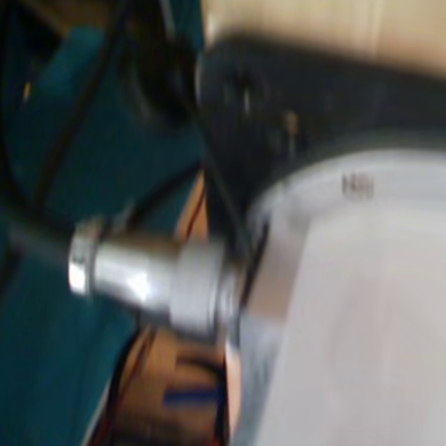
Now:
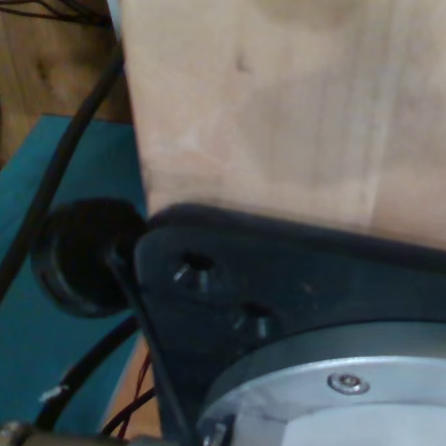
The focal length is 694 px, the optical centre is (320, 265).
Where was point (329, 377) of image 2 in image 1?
[342, 185]
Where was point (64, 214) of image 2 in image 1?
[141, 42]
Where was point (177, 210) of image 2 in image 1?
[229, 38]
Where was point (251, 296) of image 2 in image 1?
[283, 112]
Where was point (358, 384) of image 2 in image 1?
[364, 190]
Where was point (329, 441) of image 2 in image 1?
[340, 232]
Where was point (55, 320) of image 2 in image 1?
hidden
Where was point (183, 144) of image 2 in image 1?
out of view
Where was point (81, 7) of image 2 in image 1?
out of view
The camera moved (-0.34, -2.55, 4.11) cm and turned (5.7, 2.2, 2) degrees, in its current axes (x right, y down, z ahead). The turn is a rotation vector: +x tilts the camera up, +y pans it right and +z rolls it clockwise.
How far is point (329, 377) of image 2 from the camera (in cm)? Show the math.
Match in image 1: (342, 185)
Lens distortion: small
Without the rotation = (342, 185) rotated by (-5.7, -2.2, -2) degrees = (314, 254)
Shift in y = 254 - 377 = -123 px
Pixels from centre = 254 - 265 = -11 px
Depth = (focal length · move down - pixels from centre · move ahead) / shift = (694 · (-2.55) - (-11) · 4.11) / (-123) = (-1769.7 - (-45.21)) / (-123) = -1724.49 / (-123) = 14.0 cm
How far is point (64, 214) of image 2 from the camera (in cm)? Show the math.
Match in image 1: (141, 42)
Lens distortion: small
Without the rotation = (141, 42) rotated by (-5.7, -2.2, -2) degrees = (111, 121)
Shift in y = 121 - 214 = -93 px
Pixels from centre = 121 - 265 = -144 px
Depth = (focal length · move down - pixels from centre · move ahead) / shift = (694 · (-2.55) - (-144) · 4.11) / (-93) = (-1769.7 - (-591.84)) / (-93) = -1177.86 / (-93) = 12.7 cm
